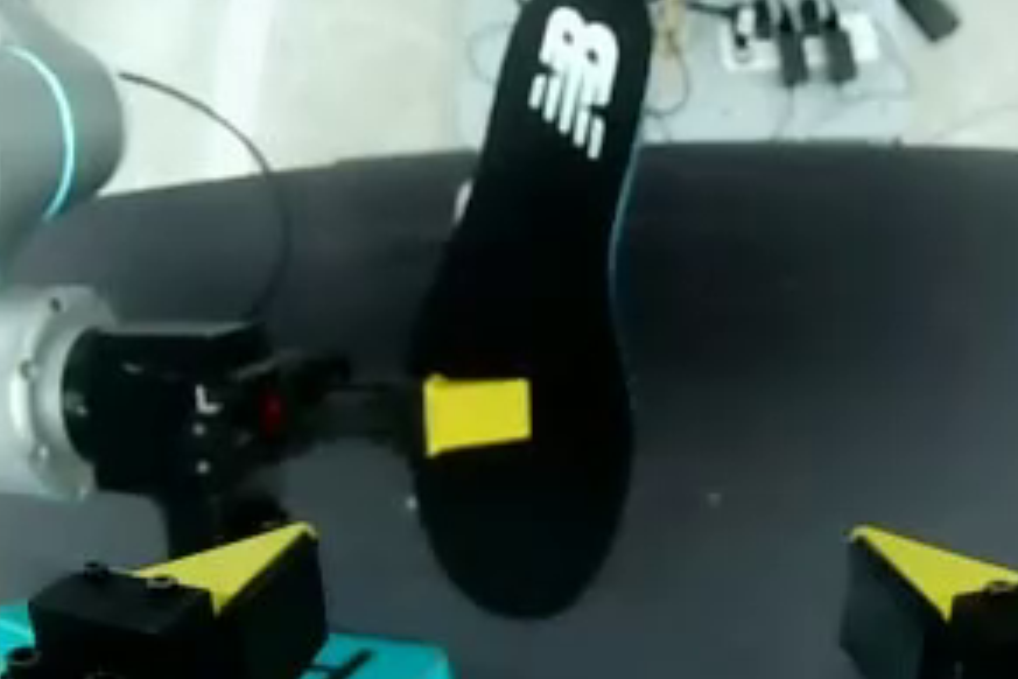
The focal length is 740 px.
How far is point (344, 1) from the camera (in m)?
1.472
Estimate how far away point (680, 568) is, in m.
0.516
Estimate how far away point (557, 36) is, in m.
0.287
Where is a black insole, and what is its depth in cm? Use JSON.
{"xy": [522, 519], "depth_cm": 27.5}
